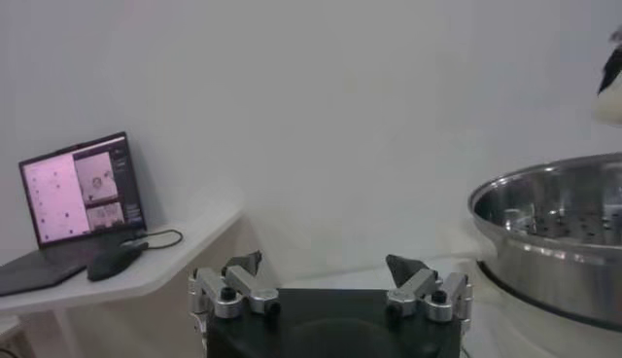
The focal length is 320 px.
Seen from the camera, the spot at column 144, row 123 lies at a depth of 0.816 m.
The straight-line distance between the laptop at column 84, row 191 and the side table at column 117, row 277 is 0.443 m.
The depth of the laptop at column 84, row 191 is 0.838 m.
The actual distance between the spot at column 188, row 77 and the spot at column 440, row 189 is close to 0.647 m.
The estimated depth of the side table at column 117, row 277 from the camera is 0.522 m.
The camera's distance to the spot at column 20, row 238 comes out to 0.958 m.
